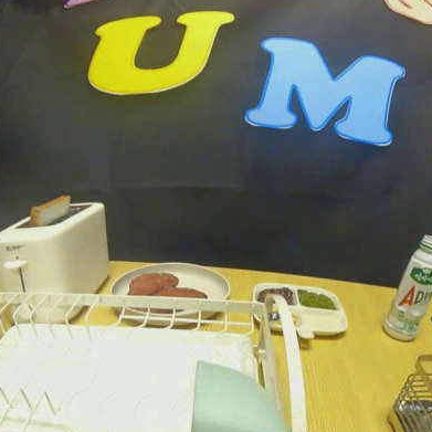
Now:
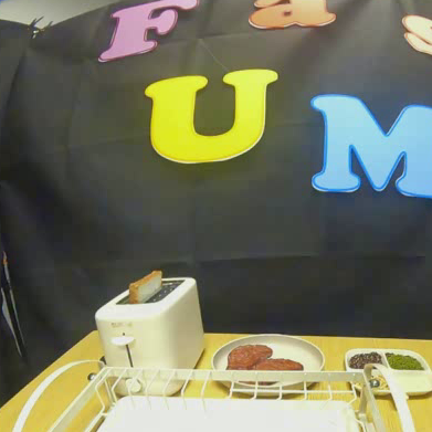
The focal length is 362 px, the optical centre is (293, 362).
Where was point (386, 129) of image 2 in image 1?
[335, 74]
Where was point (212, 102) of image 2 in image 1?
[160, 39]
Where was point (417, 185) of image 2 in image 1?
[357, 129]
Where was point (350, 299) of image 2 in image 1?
[268, 237]
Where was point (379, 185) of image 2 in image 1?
[316, 125]
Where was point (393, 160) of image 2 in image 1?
[336, 103]
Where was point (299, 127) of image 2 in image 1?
[244, 66]
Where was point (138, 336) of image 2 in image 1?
[32, 259]
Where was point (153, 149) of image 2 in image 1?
[87, 81]
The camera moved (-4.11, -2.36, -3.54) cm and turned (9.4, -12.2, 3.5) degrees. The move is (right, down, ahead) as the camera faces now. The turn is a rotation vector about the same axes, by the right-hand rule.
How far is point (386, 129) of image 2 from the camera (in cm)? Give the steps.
Same point in image 1: (335, 74)
Lens distortion: too large to triangulate
Estimated depth: about 68.1 cm
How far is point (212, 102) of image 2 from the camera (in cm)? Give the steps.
Same point in image 1: (160, 39)
Lens distortion: too large to triangulate
Estimated depth: about 62.2 cm
